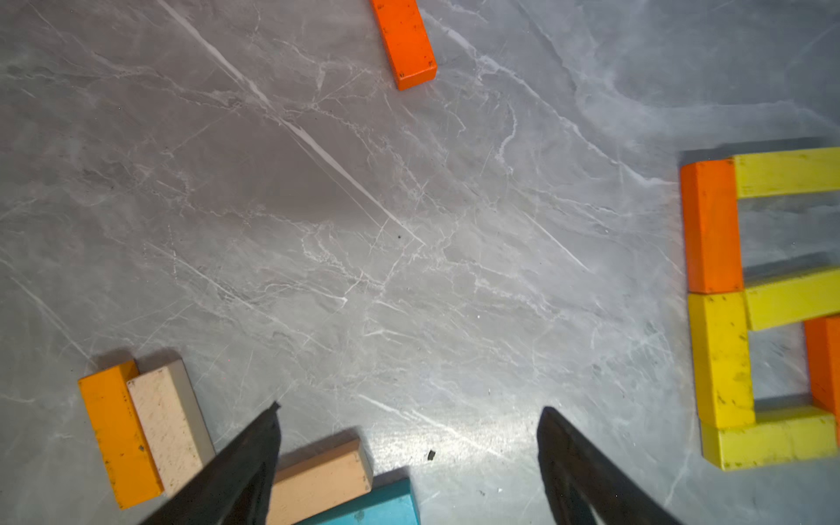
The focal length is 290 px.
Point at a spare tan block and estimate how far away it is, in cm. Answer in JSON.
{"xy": [318, 481], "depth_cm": 20.2}
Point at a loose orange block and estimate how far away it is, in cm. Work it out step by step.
Location: (404, 40)
Edges: (383, 46), (426, 32)
Size in the image = √((426 − 383)² + (46 − 32)²) = 45 px
True size ≈ 3.1 cm
Depth = focal length × true size / size in the image = 290 × 3.1 / 45 = 20.0 cm
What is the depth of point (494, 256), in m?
0.219
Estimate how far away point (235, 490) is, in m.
0.068
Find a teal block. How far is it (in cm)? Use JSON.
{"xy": [377, 504], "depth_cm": 20.3}
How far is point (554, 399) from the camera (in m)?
0.221
